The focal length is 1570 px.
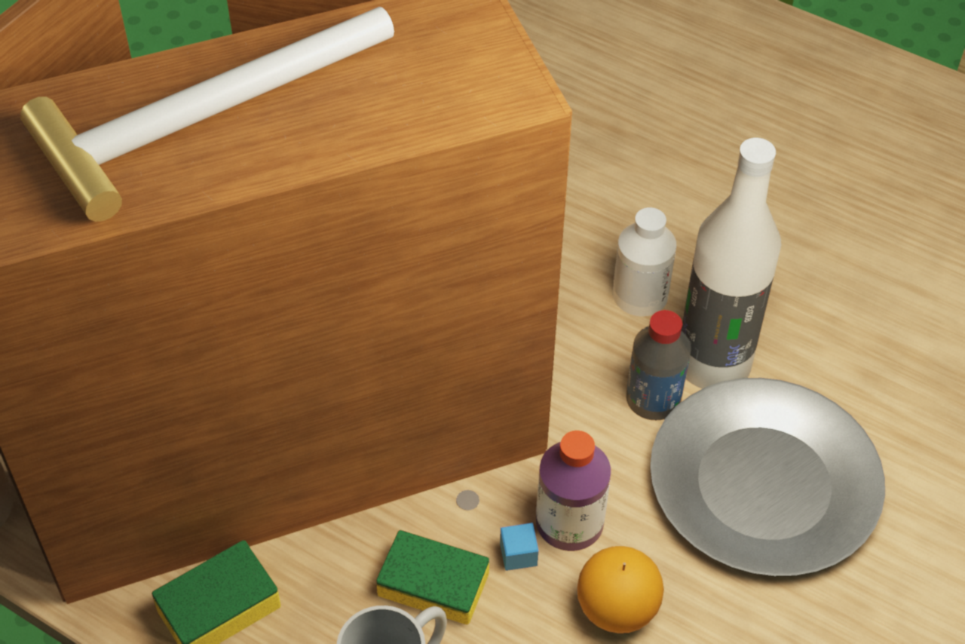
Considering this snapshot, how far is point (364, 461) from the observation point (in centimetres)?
140.4

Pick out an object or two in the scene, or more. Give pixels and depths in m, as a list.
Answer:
- sponge (217, 597): 1.370 m

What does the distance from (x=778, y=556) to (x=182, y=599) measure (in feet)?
1.755

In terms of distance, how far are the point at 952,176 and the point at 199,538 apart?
3.001 ft

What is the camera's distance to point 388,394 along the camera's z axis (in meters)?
1.338

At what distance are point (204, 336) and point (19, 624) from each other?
1399 mm

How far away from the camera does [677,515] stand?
1445mm

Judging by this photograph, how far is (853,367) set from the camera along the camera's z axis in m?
1.574

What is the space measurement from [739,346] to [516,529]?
0.282 metres

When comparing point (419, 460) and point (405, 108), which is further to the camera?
point (419, 460)

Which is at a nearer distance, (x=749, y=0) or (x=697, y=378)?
(x=697, y=378)

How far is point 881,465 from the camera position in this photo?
1.477 metres

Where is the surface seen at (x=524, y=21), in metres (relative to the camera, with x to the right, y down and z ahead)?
(0.050, -0.362, 1.890)

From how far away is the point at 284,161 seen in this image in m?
1.123

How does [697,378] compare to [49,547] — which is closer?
[49,547]

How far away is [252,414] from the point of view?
4.231 feet

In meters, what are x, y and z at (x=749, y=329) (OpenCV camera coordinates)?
(0.252, 0.007, 1.482)

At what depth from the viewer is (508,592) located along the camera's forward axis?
55.71 inches
